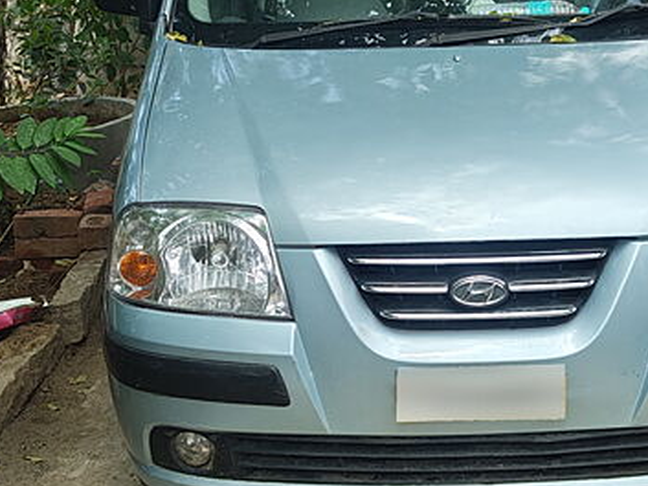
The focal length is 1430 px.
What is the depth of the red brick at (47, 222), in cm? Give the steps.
Endpoints: (13, 225), (79, 222)
True size ≈ 26.3 cm
Size in the image = sqrt((79 - 13)^2 + (225 - 222)^2) = 66 px
Depth = focal length * true size / size in the image = 1430 * 26.3 / 66 = 569.8 cm
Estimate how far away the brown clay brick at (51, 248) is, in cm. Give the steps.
Endpoints: (13, 250), (80, 246)
True size ≈ 26.5 cm
Size in the image = sqrt((80 - 13)^2 + (250 - 246)^2) = 67 px
Depth = focal length * true size / size in the image = 1430 * 26.5 / 67 = 565.6 cm
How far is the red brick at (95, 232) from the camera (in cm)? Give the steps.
Endpoints: (95, 213), (95, 250)
True size ≈ 14.3 cm
Size in the image = 250 - 213 = 37 px
Depth = focal length * true size / size in the image = 1430 * 14.3 / 37 = 552.7 cm
